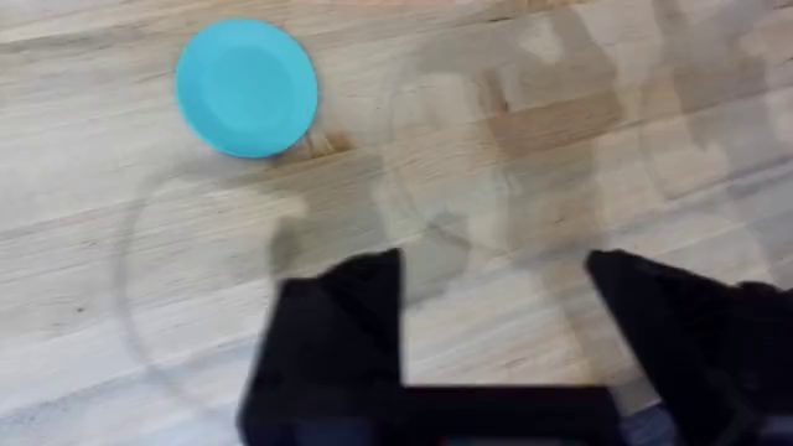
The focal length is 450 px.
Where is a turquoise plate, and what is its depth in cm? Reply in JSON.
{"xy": [245, 78], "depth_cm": 38.3}
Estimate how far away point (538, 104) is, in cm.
45.8
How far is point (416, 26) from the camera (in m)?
0.422
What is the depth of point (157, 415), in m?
0.384
